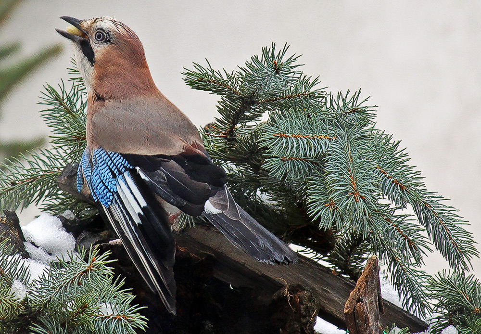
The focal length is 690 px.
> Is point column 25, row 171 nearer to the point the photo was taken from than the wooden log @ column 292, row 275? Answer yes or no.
No.
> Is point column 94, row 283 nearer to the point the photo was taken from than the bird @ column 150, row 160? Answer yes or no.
Yes.
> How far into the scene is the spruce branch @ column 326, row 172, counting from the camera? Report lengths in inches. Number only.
27.3
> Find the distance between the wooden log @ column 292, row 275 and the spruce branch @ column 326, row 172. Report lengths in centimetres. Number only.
10.8
